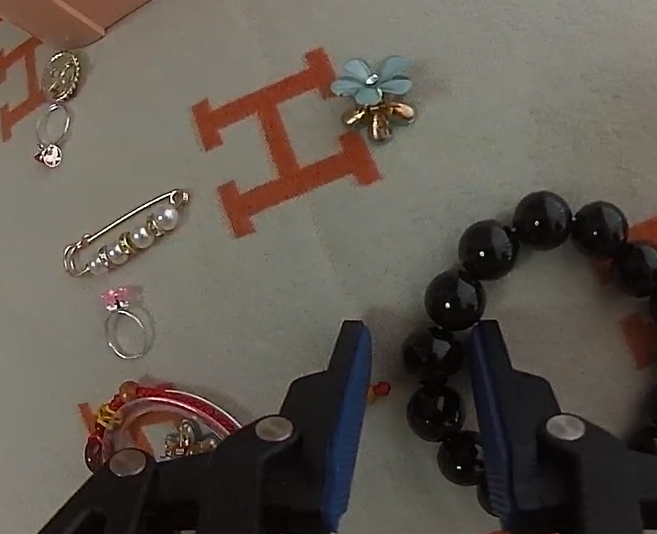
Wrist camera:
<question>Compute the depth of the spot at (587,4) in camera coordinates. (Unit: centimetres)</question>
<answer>11.9 centimetres</answer>
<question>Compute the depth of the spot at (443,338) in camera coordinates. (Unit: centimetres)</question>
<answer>12.1 centimetres</answer>
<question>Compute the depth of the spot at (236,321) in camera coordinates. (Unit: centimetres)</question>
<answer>14.4 centimetres</answer>
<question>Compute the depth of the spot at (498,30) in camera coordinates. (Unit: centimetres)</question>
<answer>12.5 centimetres</answer>
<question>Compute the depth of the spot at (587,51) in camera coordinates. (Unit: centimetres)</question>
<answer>11.9 centimetres</answer>
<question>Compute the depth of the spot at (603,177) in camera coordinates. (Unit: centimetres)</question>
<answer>12.0 centimetres</answer>
